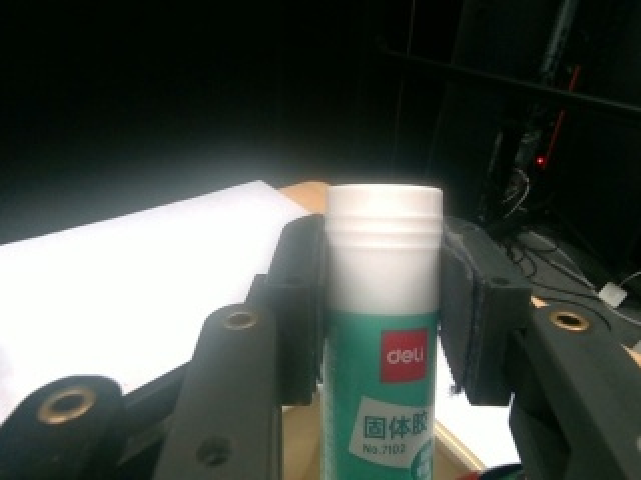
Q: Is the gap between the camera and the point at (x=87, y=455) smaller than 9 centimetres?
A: Yes.
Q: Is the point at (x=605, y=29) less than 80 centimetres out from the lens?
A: No.
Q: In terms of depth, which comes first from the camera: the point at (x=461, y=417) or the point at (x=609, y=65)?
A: The point at (x=461, y=417).
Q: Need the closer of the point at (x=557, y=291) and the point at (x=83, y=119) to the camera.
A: The point at (x=83, y=119).
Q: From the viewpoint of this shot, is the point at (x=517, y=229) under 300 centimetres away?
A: Yes.
